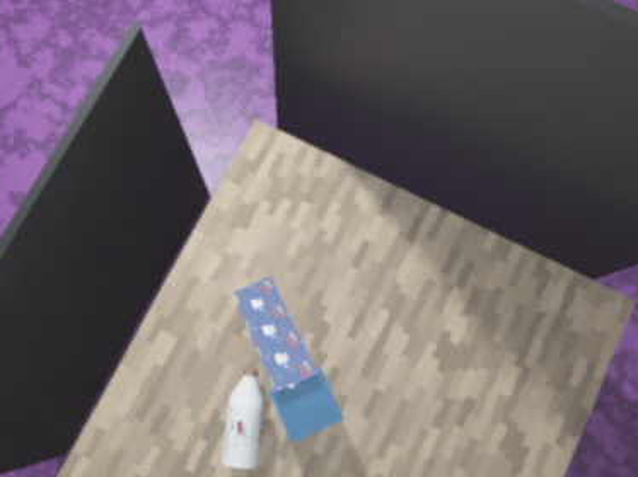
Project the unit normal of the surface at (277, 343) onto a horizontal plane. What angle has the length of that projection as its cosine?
Approximately 60 deg
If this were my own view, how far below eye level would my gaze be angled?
Approximately 76 deg
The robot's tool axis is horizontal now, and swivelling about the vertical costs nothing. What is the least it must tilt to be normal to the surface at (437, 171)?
Approximately 0 deg
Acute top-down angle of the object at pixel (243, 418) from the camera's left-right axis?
Approximately 84 deg
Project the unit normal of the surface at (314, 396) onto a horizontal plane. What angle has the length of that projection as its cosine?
Approximately 90 deg
